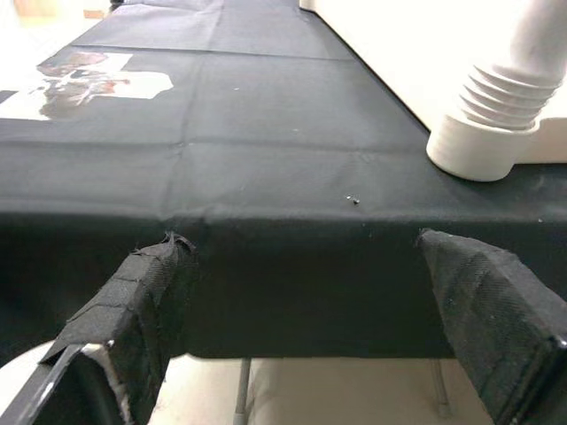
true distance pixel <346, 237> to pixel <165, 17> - 19.3 inches.
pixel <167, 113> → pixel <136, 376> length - 10.4 inches.
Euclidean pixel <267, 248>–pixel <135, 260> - 5.3 inches.
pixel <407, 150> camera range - 10.8 inches.
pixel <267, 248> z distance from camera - 8.4 inches.
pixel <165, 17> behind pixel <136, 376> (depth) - 18.1 inches.
